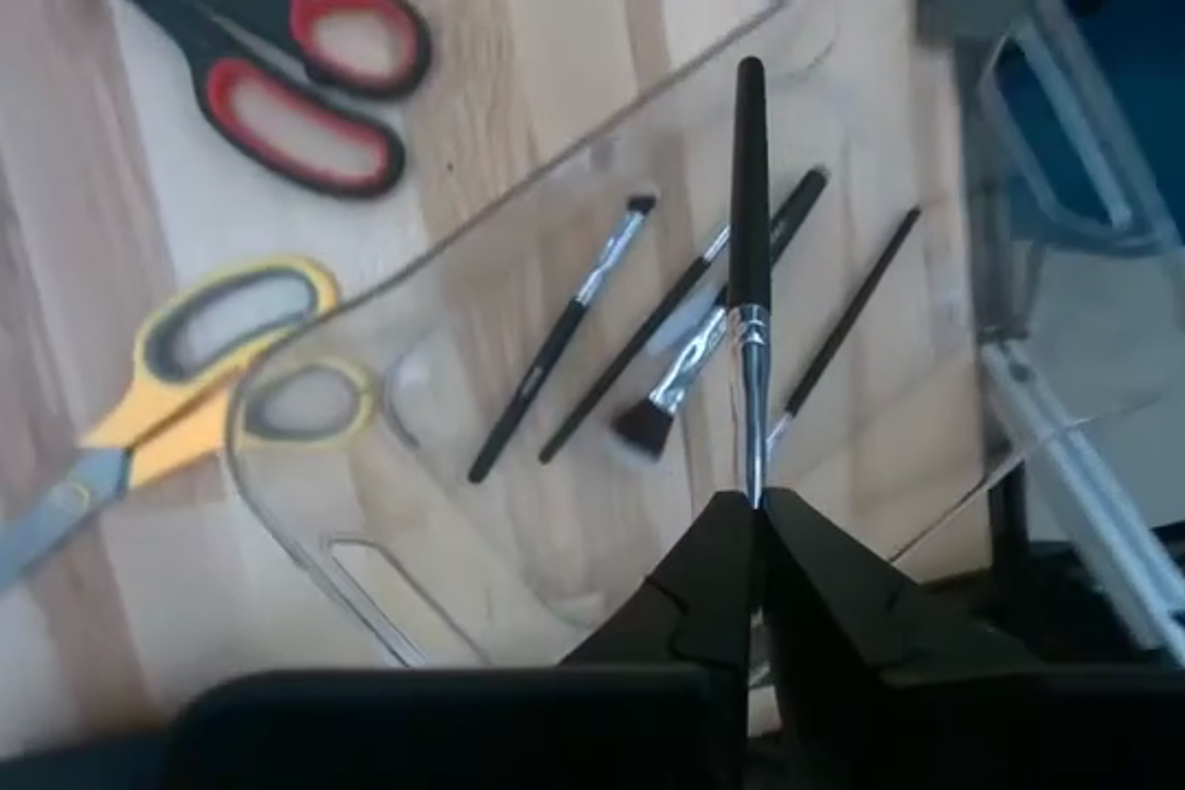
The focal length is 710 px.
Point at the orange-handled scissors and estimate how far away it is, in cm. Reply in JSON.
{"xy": [161, 429], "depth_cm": 25.4}
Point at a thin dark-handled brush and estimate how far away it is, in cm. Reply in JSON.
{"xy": [644, 420], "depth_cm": 29.3}
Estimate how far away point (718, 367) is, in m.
0.30
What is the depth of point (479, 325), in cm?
27.9
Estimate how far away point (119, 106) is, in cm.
24.4
